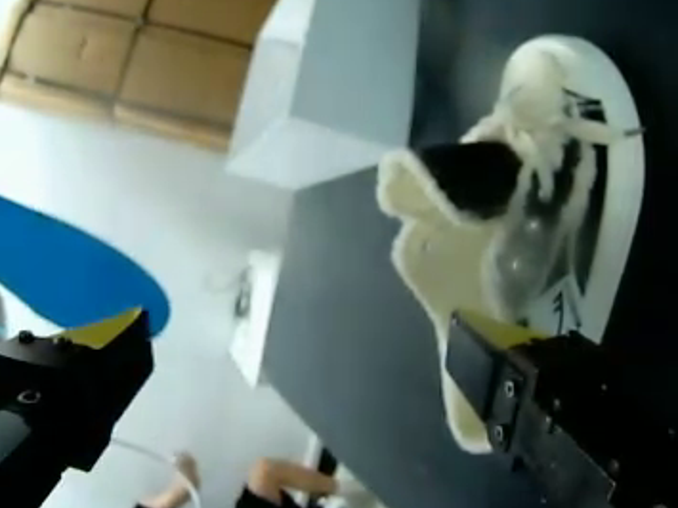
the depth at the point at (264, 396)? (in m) 1.695 m or so.
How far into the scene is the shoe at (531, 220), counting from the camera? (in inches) The camera is 6.6 in from the shoe at (531, 220).
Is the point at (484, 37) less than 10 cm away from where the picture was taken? No.
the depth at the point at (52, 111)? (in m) Approximately 1.192 m.
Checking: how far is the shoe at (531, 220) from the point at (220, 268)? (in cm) About 151.5 cm, straight-line.
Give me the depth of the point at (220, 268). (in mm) 1576 mm, roughly.
